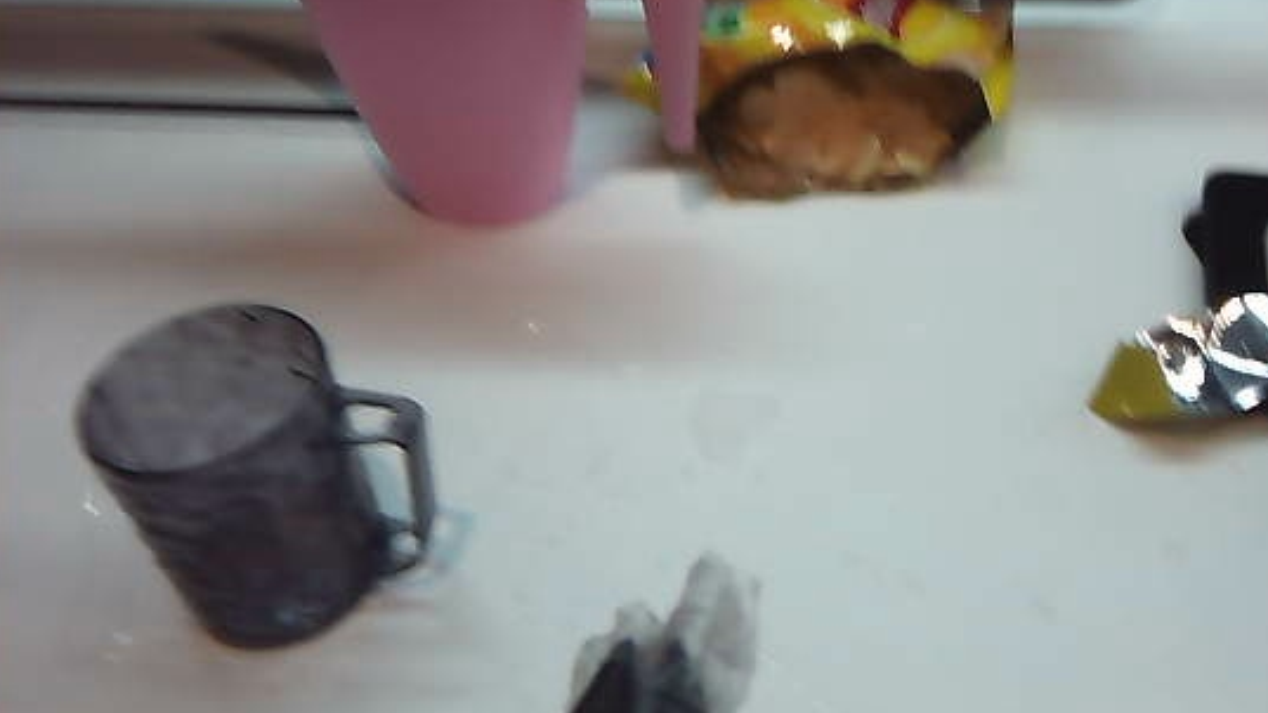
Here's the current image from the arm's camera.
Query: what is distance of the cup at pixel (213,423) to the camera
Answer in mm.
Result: 348 mm.
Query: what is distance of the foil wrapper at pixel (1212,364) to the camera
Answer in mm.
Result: 451 mm.
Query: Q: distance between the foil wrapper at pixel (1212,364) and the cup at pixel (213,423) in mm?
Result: The distance is about 381 mm.
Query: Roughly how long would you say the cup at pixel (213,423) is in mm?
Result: 120 mm, roughly.
